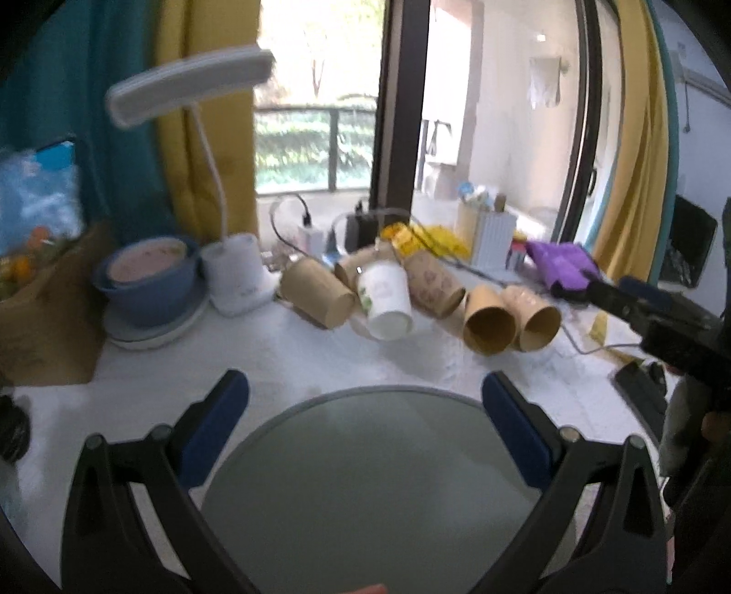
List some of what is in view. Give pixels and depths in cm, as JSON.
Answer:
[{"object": "grey round tray", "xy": [365, 479], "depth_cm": 18.9}]

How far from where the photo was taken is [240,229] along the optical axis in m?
0.39

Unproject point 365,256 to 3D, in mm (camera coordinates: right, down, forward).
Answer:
(3, -55, 399)

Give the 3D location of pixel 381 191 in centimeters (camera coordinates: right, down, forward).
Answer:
(3.6, -21.1, 54.3)

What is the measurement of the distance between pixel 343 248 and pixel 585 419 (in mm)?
454

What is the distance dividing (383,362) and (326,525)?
189 mm

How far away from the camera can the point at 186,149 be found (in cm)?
27.9

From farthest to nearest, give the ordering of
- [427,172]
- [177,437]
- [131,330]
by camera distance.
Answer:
[427,172] > [131,330] > [177,437]

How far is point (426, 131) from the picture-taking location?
6.559 feet

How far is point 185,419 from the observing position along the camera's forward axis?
0.232 feet

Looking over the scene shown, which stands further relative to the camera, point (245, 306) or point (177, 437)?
point (245, 306)

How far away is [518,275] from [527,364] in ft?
0.83

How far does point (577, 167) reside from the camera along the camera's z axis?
2.449 ft

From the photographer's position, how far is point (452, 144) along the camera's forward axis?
1.96 meters

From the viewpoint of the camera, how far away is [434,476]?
0.19 metres

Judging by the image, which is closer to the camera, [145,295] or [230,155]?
[145,295]

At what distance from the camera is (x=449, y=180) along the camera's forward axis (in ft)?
6.80

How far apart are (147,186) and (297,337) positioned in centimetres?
30.6
